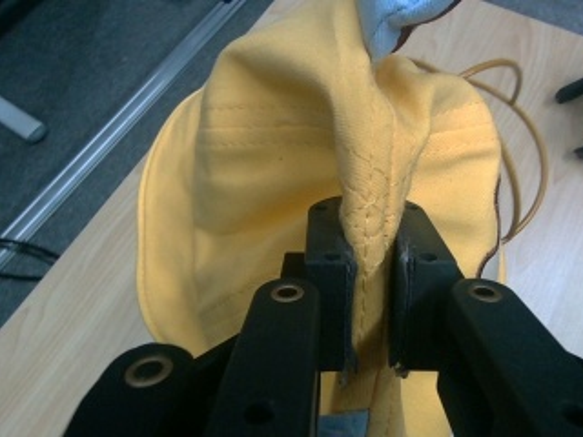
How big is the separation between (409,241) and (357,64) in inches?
1.62

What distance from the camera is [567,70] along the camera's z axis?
0.502 meters

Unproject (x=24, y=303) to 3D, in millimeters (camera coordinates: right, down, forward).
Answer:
(-308, 98, 485)

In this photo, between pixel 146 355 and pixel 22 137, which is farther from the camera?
pixel 22 137

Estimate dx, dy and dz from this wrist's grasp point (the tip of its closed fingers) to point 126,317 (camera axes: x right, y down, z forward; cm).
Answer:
(-20.4, 10.4, 34.9)

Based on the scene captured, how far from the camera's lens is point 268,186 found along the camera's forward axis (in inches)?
5.64

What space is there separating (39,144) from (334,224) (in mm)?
1516

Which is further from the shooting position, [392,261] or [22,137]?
[22,137]

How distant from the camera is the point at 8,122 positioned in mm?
1348

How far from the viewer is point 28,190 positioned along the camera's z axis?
1286 millimetres

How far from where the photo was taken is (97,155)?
1.302 meters

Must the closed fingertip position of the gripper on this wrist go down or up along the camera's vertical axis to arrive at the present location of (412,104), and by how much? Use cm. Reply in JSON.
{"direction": "up", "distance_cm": 3.8}

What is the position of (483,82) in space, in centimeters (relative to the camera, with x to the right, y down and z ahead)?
(26.0, -18.4, 51.2)

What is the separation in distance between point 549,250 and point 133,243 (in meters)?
0.485

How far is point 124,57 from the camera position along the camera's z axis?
1.445 m

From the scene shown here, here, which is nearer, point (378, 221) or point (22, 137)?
point (378, 221)

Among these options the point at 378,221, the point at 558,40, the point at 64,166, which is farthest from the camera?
the point at 64,166

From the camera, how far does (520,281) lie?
0.413 m

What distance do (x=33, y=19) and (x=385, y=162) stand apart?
1935 mm

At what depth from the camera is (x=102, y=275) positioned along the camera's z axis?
1.587 ft

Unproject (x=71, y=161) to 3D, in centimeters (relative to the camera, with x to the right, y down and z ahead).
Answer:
(-68.8, -18.1, 130.7)

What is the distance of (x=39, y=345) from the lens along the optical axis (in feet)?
1.522

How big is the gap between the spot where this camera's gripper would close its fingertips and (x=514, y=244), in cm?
39.4

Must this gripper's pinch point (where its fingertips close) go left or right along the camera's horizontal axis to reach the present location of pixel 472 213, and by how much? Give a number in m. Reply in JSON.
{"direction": "right", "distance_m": 0.044}

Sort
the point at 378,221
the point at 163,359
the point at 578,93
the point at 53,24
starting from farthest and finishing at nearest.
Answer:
1. the point at 53,24
2. the point at 578,93
3. the point at 378,221
4. the point at 163,359

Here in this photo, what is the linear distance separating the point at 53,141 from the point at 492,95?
1335mm

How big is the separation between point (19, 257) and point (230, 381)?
1388mm
